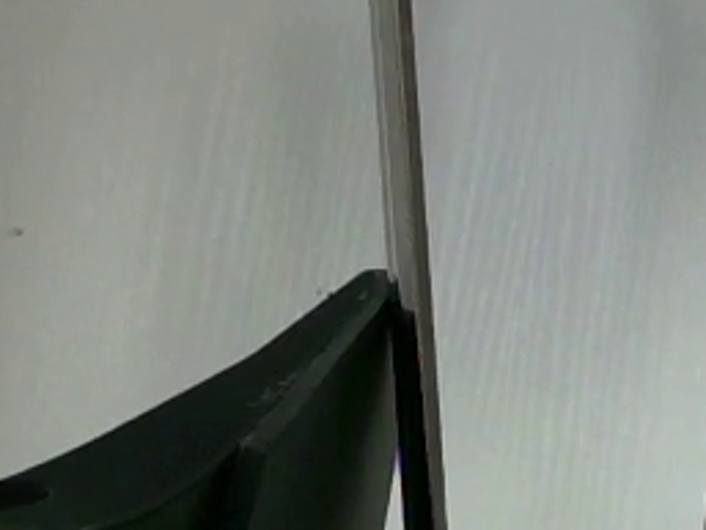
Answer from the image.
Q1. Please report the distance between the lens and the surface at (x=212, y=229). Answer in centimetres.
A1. It's about 26.2 cm away.

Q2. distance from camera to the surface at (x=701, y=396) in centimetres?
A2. I'd estimate 25.9 cm.

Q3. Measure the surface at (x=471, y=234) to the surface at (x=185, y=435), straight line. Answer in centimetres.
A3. ~16.8 cm

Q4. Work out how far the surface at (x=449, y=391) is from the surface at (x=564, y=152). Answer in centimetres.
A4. My estimate is 6.4 cm.

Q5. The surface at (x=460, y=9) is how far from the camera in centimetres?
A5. The camera is 24.7 cm from the surface at (x=460, y=9).

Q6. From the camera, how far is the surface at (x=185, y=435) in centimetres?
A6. 9.5 cm or so.

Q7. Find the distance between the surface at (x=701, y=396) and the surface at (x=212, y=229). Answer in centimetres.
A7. 12.5 cm

